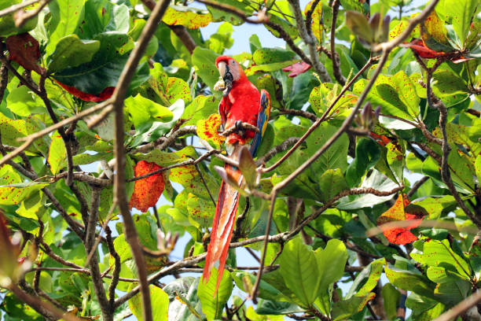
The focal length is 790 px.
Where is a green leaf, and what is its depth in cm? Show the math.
Position in the image: (103, 66)
Endpoints: (62, 83), (133, 46)
Span in pixels = sqrt((133 - 62)**2 + (83 - 46)**2) = 80 px
Physical span ~ 26.7 cm
Distance from the camera = focal length * physical span / span in pixels = 790 * 26.7 / 80 = 263.7 cm
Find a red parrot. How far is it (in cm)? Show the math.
Position in the image: (230, 117)
Endpoints: (216, 289), (240, 65)
Span in pixels = sqrt((240 - 216)**2 + (289 - 65)**2) = 225 px
Physical span ~ 89.9 cm
Distance from the camera = focal length * physical span / span in pixels = 790 * 89.9 / 225 = 315.6 cm
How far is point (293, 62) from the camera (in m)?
3.349
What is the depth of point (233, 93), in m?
3.218
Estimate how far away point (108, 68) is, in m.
2.671
